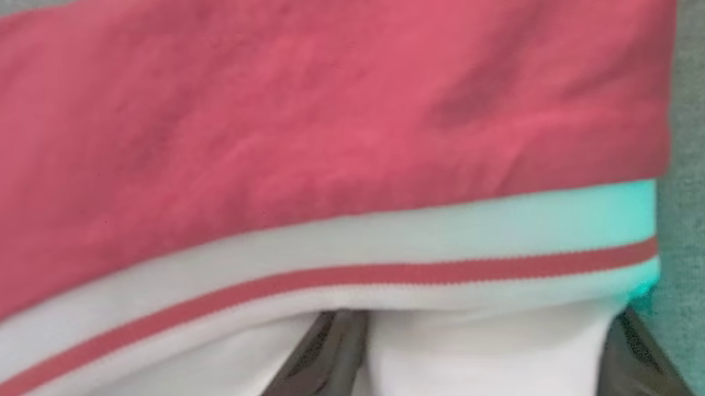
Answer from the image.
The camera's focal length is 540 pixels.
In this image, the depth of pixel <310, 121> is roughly 3.8in.
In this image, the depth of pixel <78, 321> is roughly 4.1in.
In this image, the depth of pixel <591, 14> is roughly 3.2in.
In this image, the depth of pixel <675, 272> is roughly 3.2in.
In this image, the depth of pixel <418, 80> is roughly 3.4in.
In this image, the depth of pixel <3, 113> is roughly 4.7in.
